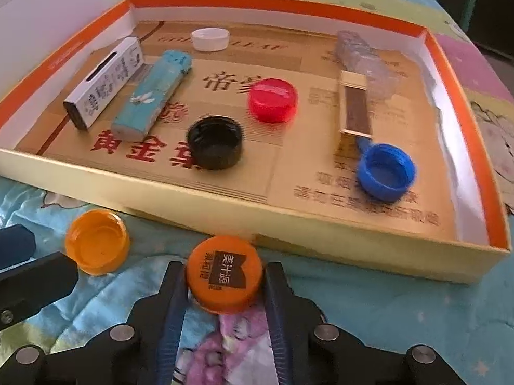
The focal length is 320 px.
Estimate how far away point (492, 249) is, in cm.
9.4
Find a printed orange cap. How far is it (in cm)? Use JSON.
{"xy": [223, 267], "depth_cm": 11.8}
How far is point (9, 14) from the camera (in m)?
0.238
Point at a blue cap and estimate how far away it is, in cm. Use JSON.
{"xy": [384, 167], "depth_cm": 15.9}
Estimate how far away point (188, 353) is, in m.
0.113
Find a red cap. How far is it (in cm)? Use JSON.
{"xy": [272, 98], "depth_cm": 18.1}
